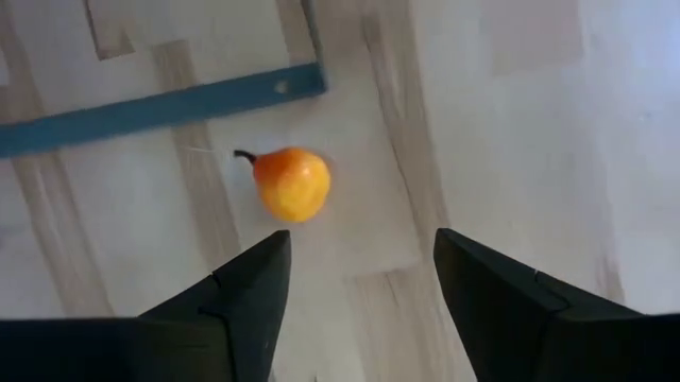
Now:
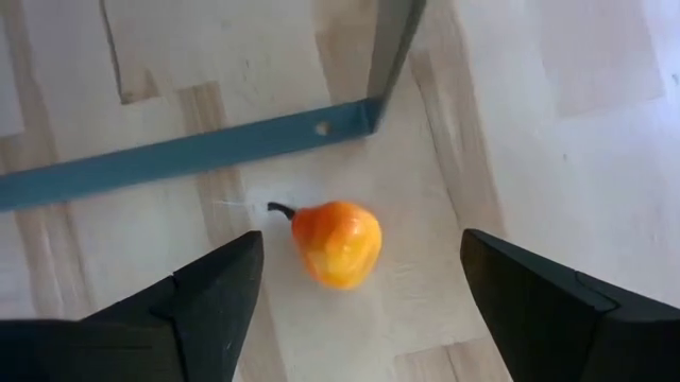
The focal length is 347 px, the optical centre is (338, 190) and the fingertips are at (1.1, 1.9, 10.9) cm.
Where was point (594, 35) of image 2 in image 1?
out of view
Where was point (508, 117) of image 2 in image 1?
[445, 73]
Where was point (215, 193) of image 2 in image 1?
[187, 141]
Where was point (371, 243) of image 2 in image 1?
[318, 183]
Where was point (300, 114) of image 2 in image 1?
[261, 73]
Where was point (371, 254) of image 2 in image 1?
[320, 193]
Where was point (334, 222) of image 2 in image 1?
[287, 166]
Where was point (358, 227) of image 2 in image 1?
[307, 169]
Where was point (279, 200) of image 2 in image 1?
[244, 147]
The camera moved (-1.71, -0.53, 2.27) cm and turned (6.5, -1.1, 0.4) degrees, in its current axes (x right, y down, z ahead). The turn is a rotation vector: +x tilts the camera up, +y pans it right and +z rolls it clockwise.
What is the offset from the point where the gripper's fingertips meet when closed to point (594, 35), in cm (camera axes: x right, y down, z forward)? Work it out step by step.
Same point in image 1: out of view, so can't triangulate
Depth by eye ≈ 14.0 cm
Right of the camera ≈ 10.5 cm
Down from the camera ≈ -6.3 cm
Offset = (right, down, depth) − fingertips = (10.5, -6.3, 14.0) − (1.1, 1.9, 10.9) = (9.4, -8.2, 3.1) cm
Between the fingers? no
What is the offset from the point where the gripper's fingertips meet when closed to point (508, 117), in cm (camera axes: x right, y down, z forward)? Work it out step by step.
Same point in image 1: (445, 73)
Lens distortion: small
Corrected for the turn = (445, 73) rotated by (-6.5, 1.1, -0.4) degrees = (448, 114)
Disparity in x = 448 − 508 = -60 px
Pixels from centre = 448 − 338 = 110 px
Depth = (focal length × move right − pixels from centre × move ahead) ÷ disparity = (347 × (-1.71) − 110 × 2.27) ÷ (-60) = (-593.37 − 249.7) ÷ (-60) = -843.07 ÷ (-60) = 14.1 cm
Right of the camera = (x − centre x) × depth ÷ focal length = (508 − 338) × 14.1 ÷ 347 = 6.9 cm
Down from the camera = (y − centre y) × depth ÷ focal length = (117 − 190) × 14.1 ÷ 347 = -3.0 cm
Offset = (right, down, depth) − fingertips = (6.9, -3.0, 14.1) − (1.1, 1.9, 10.9) = (5.8, -4.9, 3.2) cm
Between the fingers? no
